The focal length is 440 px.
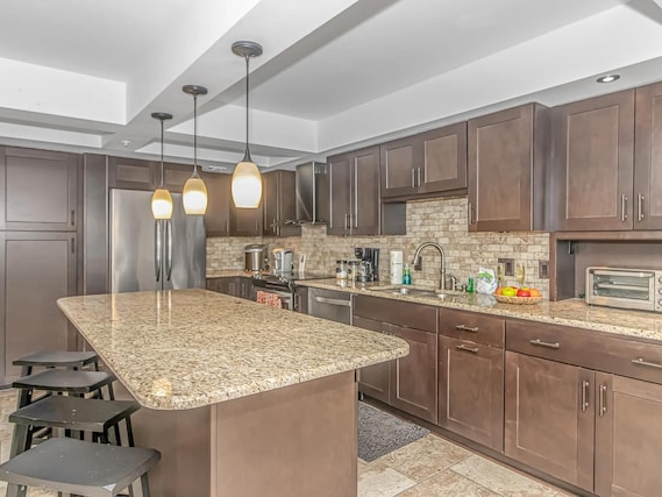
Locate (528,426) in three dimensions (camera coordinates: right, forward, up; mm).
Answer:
(1110, 2451, -999)

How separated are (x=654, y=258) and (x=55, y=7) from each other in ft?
11.8

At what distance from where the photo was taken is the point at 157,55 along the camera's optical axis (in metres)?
2.72

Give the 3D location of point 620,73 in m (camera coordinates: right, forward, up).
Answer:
(1.54, 2.32, 0.93)

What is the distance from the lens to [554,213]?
277 cm

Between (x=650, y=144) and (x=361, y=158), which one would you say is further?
(x=361, y=158)

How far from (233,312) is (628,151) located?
238 centimetres

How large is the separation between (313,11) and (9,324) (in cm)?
406

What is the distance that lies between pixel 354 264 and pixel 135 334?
109 inches

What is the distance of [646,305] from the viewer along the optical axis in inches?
93.5

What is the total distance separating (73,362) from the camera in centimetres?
257

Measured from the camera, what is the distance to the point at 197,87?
2600 mm

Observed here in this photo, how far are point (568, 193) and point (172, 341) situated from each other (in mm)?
2381

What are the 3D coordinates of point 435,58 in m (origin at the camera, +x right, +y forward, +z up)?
(0.69, 2.90, 1.26)

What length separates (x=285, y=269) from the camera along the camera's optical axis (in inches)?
209

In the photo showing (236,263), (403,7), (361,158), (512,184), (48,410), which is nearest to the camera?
(48,410)

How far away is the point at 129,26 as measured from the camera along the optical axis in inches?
97.3

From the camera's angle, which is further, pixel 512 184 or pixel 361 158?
pixel 361 158

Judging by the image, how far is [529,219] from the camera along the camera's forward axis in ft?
8.96

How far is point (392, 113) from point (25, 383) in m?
3.06

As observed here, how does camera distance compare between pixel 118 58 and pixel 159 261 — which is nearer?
pixel 118 58

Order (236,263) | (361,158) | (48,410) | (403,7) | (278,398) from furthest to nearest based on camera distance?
(236,263) → (361,158) → (403,7) → (48,410) → (278,398)

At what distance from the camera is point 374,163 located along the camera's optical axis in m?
3.94
